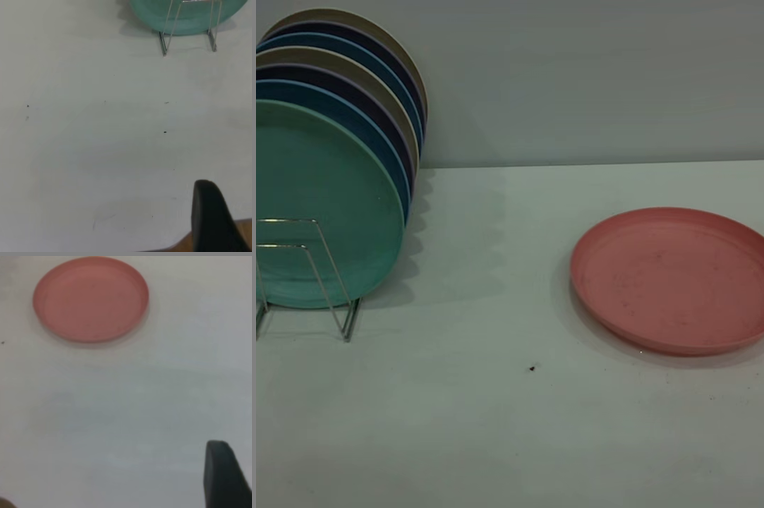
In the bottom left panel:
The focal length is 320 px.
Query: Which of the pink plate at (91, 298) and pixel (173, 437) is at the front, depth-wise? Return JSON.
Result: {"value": "pixel (173, 437)"}
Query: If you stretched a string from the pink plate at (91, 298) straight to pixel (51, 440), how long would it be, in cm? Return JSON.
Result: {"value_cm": 27.5}
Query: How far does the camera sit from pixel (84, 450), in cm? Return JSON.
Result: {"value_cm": 44.7}
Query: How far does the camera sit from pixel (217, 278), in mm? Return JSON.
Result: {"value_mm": 621}
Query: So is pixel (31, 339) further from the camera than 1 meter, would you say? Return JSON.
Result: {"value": false}
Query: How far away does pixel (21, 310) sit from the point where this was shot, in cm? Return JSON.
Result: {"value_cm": 58.5}
